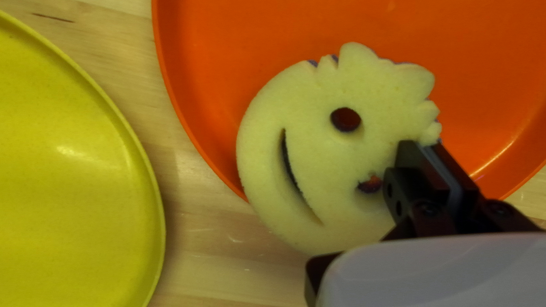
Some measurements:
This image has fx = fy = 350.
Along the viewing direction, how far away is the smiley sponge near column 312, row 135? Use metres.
The smiley sponge near column 312, row 135 sits about 0.162m away.

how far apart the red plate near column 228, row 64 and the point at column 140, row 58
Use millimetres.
Around 51mm.

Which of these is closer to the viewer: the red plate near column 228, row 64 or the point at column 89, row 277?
The red plate near column 228, row 64 is nearer the lens.

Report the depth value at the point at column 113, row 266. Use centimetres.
The camera is 23.0cm from the point at column 113, row 266.

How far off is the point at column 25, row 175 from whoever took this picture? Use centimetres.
The camera is 21.0cm from the point at column 25, row 175.

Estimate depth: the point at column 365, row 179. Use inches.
Approximately 6.3in.

